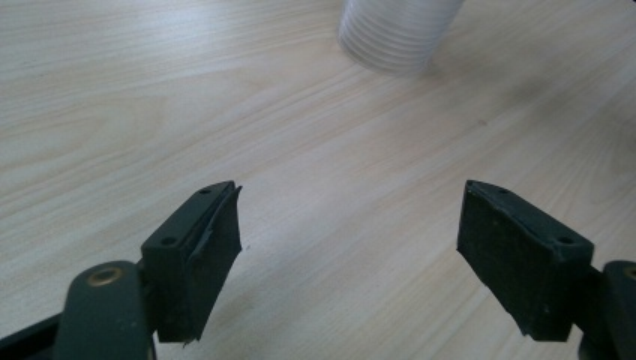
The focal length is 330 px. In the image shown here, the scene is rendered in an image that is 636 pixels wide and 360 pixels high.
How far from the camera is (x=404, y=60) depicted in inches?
8.48

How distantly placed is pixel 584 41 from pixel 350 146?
307mm

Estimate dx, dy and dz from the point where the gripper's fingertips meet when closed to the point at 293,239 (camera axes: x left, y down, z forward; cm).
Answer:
(2.1, 1.9, 3.5)

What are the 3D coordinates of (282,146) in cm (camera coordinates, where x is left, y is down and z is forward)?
(1.9, -1.8, 17.3)

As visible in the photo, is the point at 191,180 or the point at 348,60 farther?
the point at 348,60

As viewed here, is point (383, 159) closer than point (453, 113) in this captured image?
Yes

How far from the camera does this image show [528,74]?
0.266 meters

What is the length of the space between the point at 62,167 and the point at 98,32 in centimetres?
9.2

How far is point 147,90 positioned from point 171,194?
0.212 feet

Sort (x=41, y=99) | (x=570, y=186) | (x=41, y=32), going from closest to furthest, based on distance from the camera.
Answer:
(x=41, y=99) → (x=41, y=32) → (x=570, y=186)

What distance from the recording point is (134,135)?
0.514ft

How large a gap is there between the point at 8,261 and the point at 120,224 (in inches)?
1.48

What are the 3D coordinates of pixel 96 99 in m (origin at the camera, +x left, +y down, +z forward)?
(0.111, -0.041, 0.162)

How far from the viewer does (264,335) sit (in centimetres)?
12.6

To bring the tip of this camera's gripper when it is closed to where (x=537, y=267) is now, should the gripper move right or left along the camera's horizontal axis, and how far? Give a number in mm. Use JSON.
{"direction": "right", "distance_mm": 37}

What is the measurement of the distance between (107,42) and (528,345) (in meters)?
0.267

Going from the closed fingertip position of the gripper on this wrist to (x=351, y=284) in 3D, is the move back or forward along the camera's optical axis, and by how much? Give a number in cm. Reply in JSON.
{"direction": "forward", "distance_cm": 3.0}

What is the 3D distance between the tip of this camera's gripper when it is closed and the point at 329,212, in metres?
0.047

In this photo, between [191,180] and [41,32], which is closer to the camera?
[191,180]

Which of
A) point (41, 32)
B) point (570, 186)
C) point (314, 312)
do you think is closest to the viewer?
point (314, 312)

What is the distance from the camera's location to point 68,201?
0.135m

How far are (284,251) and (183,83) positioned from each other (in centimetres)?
11.0

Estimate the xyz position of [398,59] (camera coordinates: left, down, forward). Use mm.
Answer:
(-53, -80, 214)

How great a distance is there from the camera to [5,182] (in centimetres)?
13.3

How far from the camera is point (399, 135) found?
0.196 m

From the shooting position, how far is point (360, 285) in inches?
5.67

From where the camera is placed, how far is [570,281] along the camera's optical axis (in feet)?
0.217
